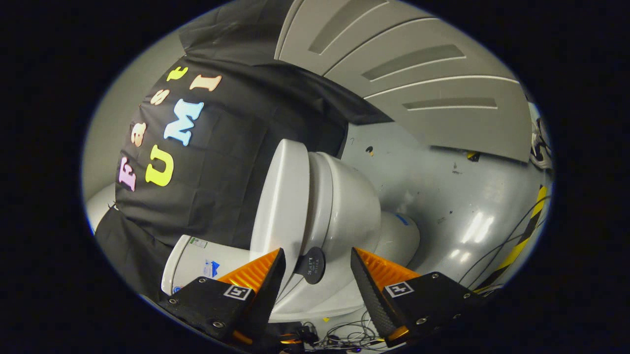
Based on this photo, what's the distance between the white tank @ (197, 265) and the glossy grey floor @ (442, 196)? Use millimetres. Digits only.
745
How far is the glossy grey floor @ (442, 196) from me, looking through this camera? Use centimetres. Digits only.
35
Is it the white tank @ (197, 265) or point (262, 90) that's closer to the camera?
white tank @ (197, 265)
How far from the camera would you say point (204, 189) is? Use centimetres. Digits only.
88
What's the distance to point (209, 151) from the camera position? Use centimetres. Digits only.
86
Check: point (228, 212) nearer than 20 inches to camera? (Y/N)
N
